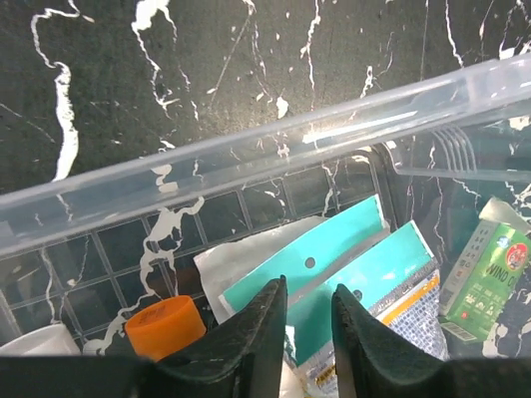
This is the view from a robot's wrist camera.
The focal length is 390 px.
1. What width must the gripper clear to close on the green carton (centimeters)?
3.2 centimetres
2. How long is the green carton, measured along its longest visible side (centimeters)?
7.4 centimetres
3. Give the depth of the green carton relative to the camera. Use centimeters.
19.8 centimetres
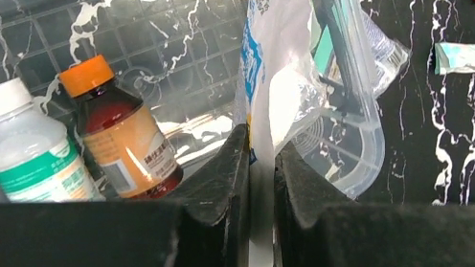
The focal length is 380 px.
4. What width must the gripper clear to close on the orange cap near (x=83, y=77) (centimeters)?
1.6 centimetres
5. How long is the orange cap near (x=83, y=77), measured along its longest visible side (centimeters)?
2.8 centimetres
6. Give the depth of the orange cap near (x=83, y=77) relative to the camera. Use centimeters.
22.4 centimetres
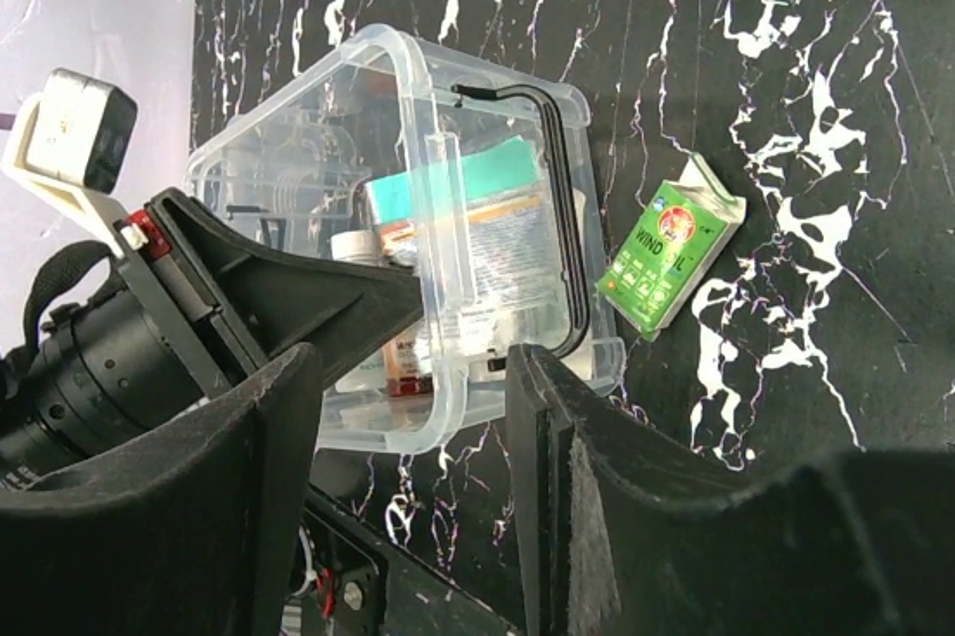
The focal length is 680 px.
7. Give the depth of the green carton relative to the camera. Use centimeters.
27.2 centimetres
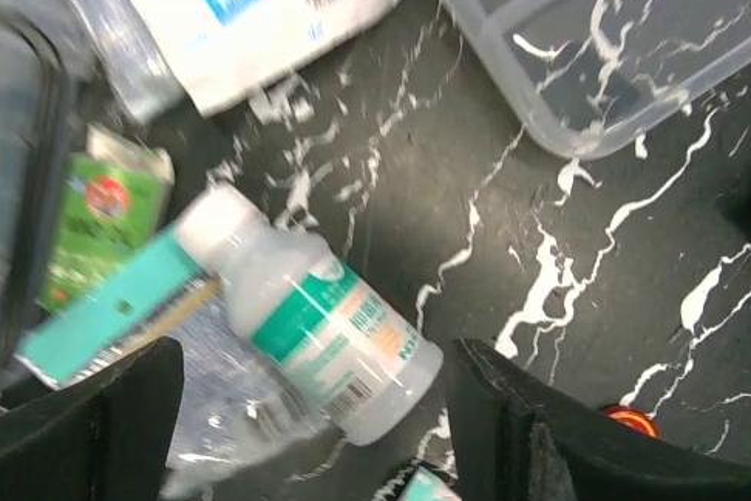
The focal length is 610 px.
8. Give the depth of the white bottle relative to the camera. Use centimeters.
19.7 centimetres
